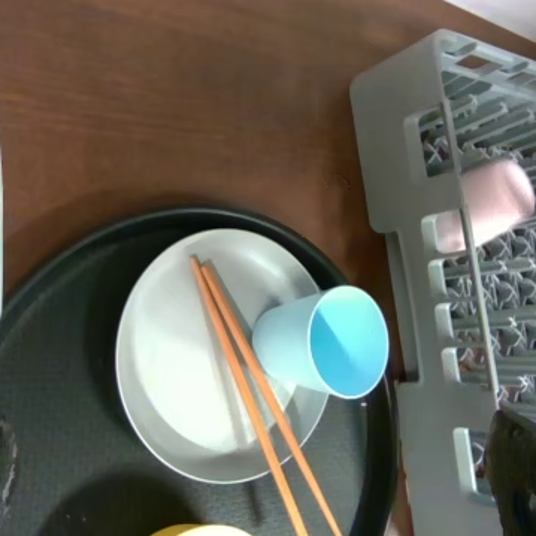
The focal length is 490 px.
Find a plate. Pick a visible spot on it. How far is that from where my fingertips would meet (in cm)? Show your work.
Where the fingertips would meet: at (250, 439), depth ≈ 9.5 cm
Plate: at (182, 403), depth ≈ 35.4 cm
Ahead = object depth − fingertip depth = 35.4 − 9.5 = 25.9 cm
Right of the fingertips ≈ -5.2 cm
Down from the fingertips ≈ 6.5 cm
Total distance = √(ahead² + right² + down²) = √(25.9² + (-5.2)² + 6.5²) = 27.2 cm
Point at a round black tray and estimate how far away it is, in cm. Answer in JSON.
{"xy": [96, 488], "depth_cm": 31.7}
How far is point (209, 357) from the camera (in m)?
0.370
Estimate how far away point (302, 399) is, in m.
0.406
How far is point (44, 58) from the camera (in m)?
0.345
